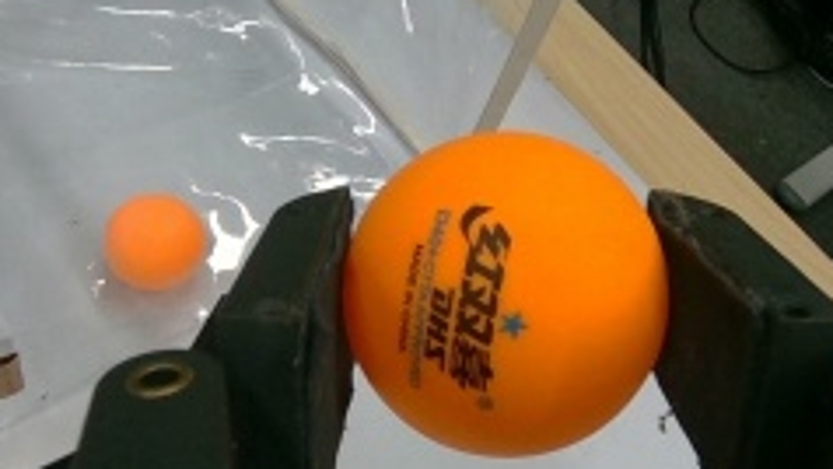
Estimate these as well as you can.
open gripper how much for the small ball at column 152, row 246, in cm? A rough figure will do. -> Close to 4 centimetres.
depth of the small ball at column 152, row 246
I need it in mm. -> The camera is 300 millimetres from the small ball at column 152, row 246.
